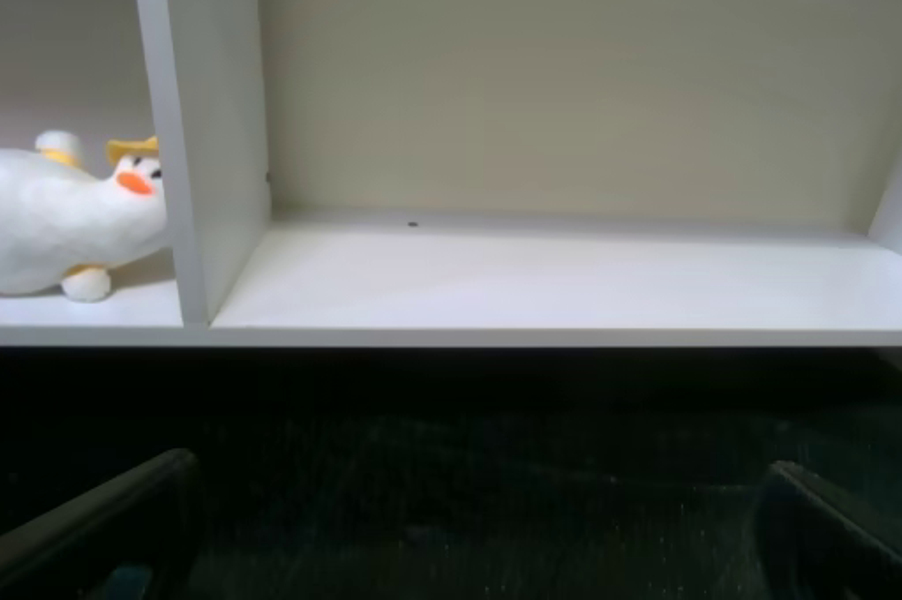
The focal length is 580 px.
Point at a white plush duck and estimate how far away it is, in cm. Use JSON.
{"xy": [43, 223], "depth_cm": 29.1}
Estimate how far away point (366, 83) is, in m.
0.433
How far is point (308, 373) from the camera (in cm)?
42.7
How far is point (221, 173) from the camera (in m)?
0.317
